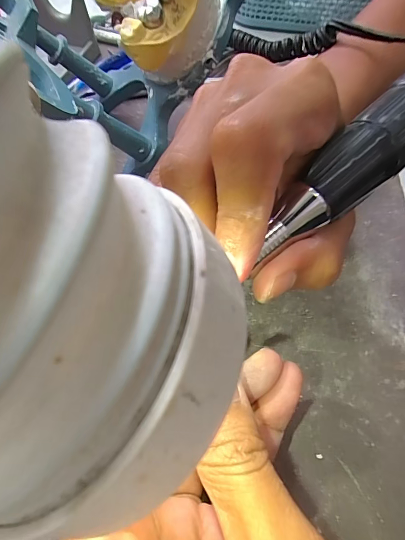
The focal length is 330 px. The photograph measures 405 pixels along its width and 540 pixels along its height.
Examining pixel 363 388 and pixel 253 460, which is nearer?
pixel 253 460

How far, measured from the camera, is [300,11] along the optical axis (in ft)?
1.089

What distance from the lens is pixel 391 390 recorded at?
153 mm

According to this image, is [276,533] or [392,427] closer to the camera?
[276,533]

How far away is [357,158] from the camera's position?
11.9cm

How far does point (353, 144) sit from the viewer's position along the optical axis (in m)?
0.121

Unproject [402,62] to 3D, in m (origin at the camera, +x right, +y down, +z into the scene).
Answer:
(0.118, -0.120, 0.208)

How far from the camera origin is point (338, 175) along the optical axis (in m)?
0.119

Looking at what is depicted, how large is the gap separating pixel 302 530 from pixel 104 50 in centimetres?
36.2

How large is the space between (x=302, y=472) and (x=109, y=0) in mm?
249

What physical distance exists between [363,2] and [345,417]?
0.367 m

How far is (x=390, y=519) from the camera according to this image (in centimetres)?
12.4

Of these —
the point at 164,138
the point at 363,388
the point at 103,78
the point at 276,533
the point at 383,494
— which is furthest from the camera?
the point at 103,78

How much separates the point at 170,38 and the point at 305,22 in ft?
0.819

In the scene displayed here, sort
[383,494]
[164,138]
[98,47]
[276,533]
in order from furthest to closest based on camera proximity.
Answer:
[98,47] > [164,138] > [383,494] > [276,533]

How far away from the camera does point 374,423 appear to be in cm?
14.4

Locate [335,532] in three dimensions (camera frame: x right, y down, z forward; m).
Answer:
(0.050, 0.100, 0.120)

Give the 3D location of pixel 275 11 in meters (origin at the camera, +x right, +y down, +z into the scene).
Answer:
(0.069, -0.243, 0.334)

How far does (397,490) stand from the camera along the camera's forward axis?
0.130m

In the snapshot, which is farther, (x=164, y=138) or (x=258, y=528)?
(x=164, y=138)

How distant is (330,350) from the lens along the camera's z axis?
0.529 ft

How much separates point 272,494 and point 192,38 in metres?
0.193

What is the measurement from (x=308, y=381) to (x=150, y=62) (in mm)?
169
